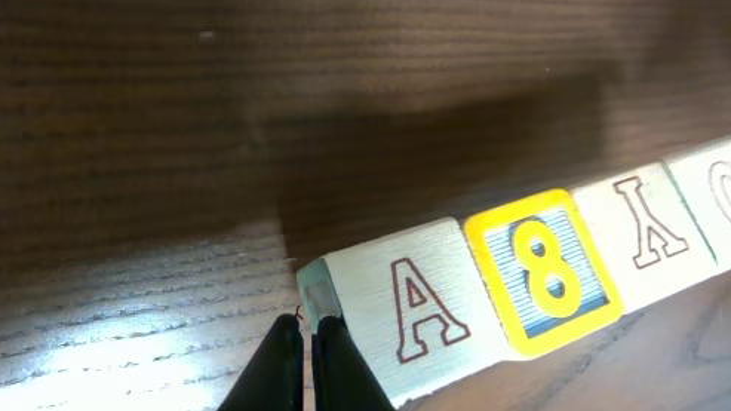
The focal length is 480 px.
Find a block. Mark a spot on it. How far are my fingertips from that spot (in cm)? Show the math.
Where the fingertips would meet: at (305, 340), depth ≈ 9.5 cm
Block: at (654, 251), depth ≈ 10.9 cm
Forward = object depth - fingertip depth = 10.9 - 9.5 = 1.4 cm
Right of the fingertips ≈ 7.9 cm
Down from the fingertips ≈ -1.5 cm
Distance = √(forward² + right² + down²) = √(1.4² + 7.9² + (-1.5)²) = 8.2 cm
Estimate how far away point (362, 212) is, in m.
0.13
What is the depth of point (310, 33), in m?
0.11
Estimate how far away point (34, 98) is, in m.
0.09
